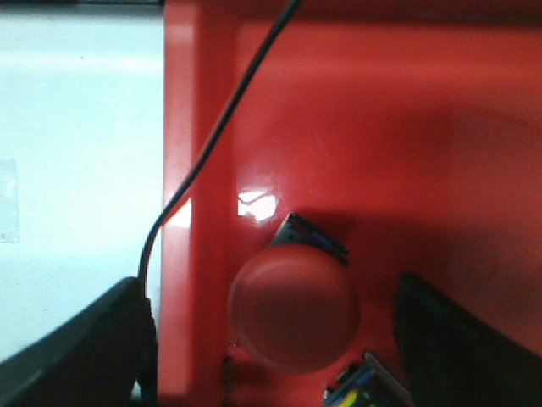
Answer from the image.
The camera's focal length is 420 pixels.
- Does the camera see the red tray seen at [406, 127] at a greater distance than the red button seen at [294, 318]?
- Yes
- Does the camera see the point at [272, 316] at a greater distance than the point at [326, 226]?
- No
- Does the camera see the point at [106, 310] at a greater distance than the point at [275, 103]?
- No
